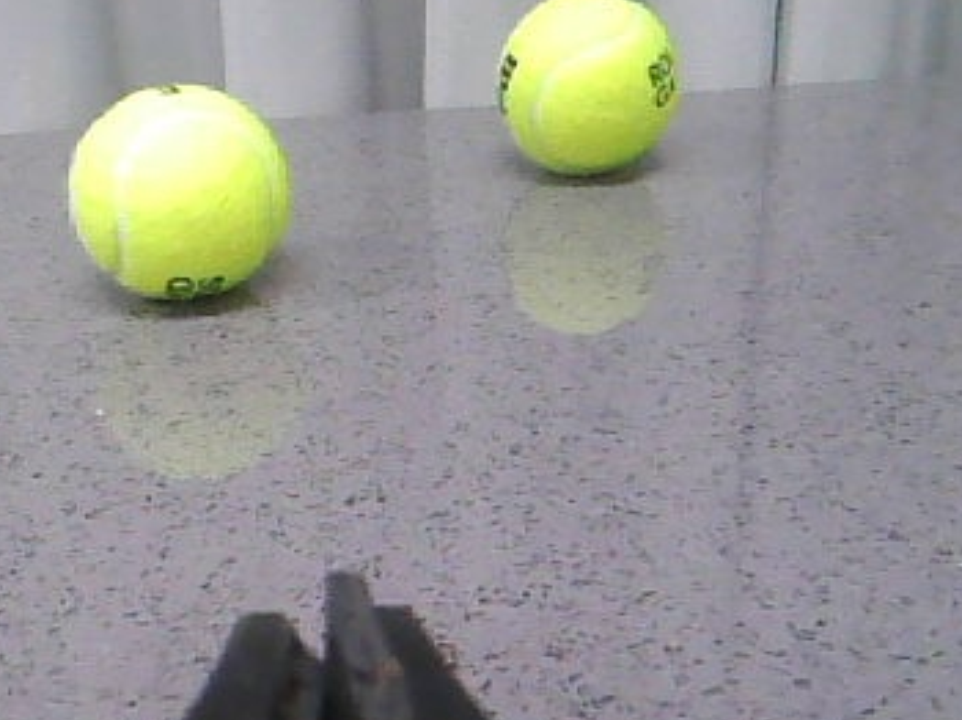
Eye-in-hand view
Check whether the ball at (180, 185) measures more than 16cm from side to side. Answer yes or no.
no
